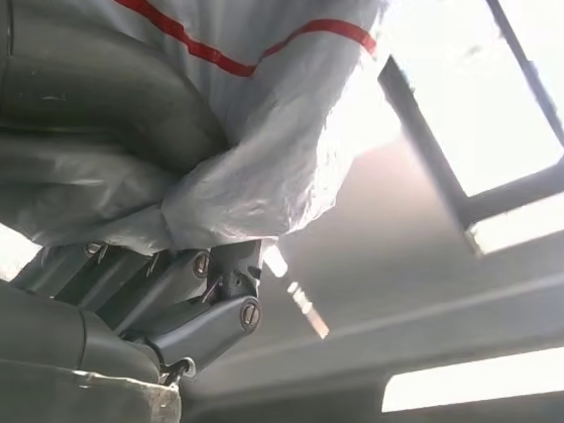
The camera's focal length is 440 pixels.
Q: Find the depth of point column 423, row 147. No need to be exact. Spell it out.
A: three hundred one centimetres
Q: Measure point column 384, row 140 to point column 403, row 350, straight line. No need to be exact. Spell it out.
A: one hundred fifty-nine centimetres
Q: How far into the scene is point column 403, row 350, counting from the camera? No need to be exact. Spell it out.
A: three hundred forty-one centimetres
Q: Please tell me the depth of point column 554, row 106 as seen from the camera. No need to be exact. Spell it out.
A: two hundred seventy-two centimetres
